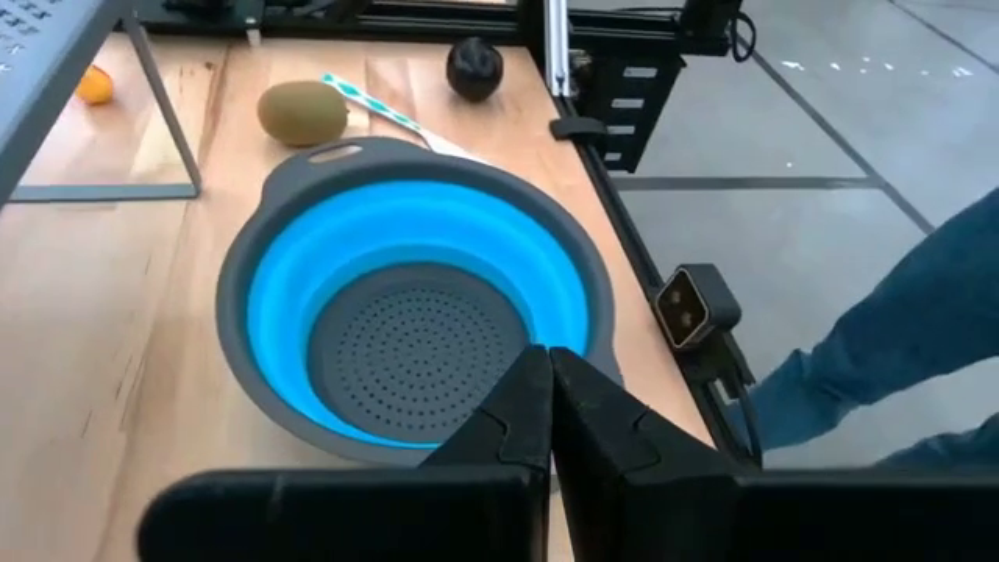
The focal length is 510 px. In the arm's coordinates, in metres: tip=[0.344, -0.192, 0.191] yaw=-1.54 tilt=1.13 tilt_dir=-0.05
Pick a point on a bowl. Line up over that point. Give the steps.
Bowl: at (411, 266)
Where the gripper would land: below the picture
Gap right in the picture ≈ -0.049 m
Gap up in the picture ≈ 0.196 m
Picture right, in the arm's axes = (cos(yaw), sin(yaw)) = (cos(-1.54), sin(-1.54)) = (0.031, -1.000)
Picture up, in the arm's axes = (-sin(yaw), cos(yaw)) = (1.000, 0.031)
Move = gap right × picture right + gap up × picture up = -0.049 × (0.031, -1.000) + 0.196 × (1.000, 0.031) = (0.194, 0.055) m
Target = tip + move = (0.344, -0.192) + (0.194, 0.055) = (0.538, -0.137) m
Length of the move = √(0.194² + 0.055²) = 0.202 m
Lined up to begin with (within 0.02 m)? 0.202 ≥ 0.02, so no
